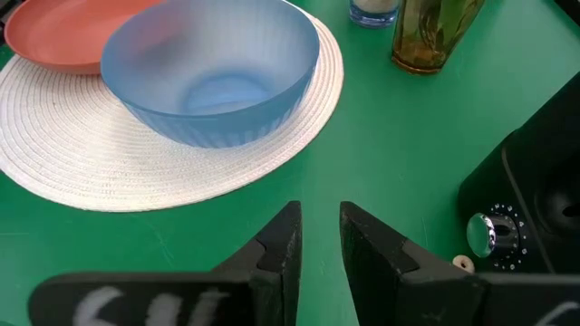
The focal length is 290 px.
How much space is there between your fingertips and the round white woven disc? Roughly is fine.
10 inches
From the tips of the fingers, how far forward along the approach axis is the bowl @ [208, 64]? Roughly is fine.
9 inches
In this wrist-cam shot, is the bowl @ [208, 64] on the left or the right side of the fingers?
left
What up/down adjustment of the end effector, in its own frame, centers it on the bowl @ [208, 64]? Roughly is fine.
up 2 inches
